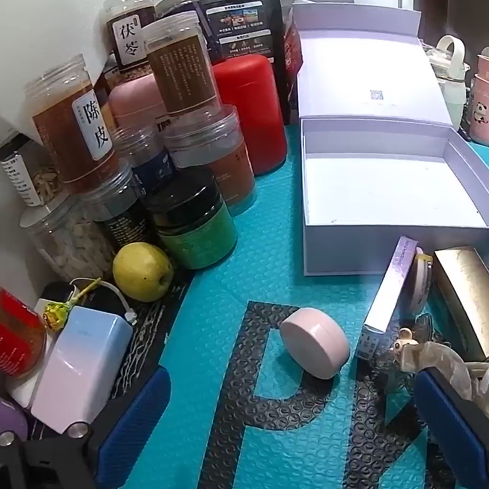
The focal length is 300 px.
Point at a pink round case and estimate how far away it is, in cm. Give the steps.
Position in the image: (315, 348)
Edges: (290, 316), (341, 367)
Span in the image = √((341 − 290)² + (367 − 316)²) = 72 px
Real span ≈ 4.7 cm
Depth = focal length × real span / span in the image = 300 × 4.7 / 72 = 19.6 cm
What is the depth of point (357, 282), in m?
0.260
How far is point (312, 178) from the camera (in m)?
0.357
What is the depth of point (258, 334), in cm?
23.5
